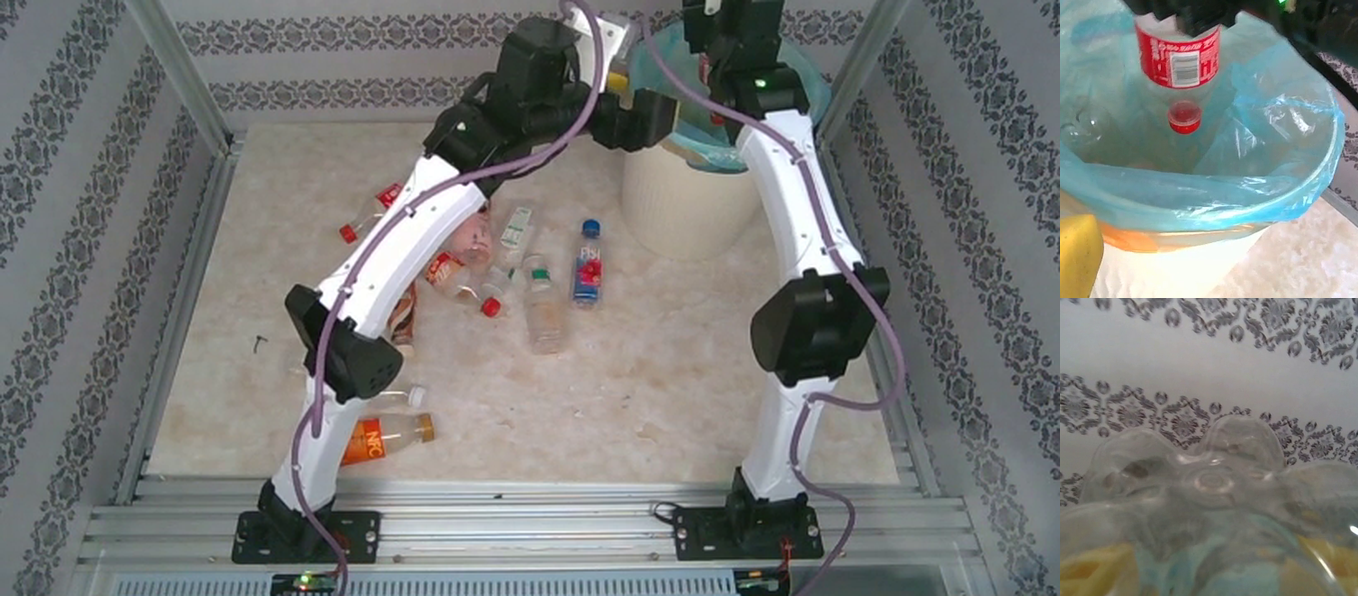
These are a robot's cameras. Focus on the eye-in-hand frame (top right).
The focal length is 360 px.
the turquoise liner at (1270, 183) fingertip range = 5.5 inches.
